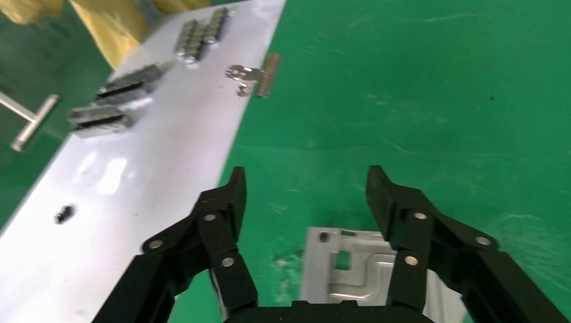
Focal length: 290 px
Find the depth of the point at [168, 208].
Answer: about 15.1 in
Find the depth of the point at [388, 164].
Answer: about 10.6 in
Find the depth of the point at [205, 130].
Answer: about 17.7 in
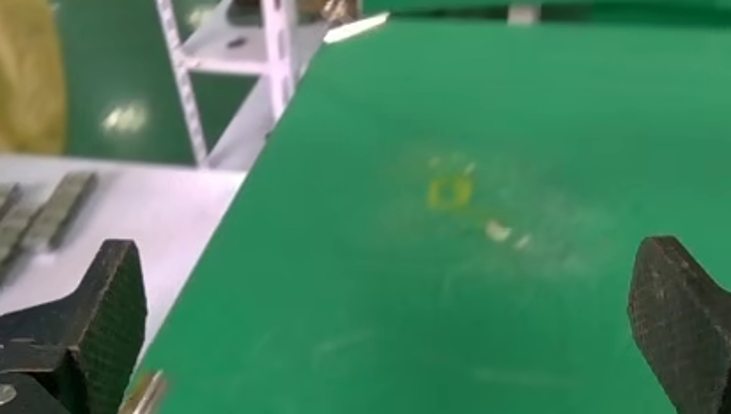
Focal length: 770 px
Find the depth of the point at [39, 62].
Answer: about 30.9 in
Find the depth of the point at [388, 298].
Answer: about 19.6 in
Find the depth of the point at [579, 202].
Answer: about 22.2 in
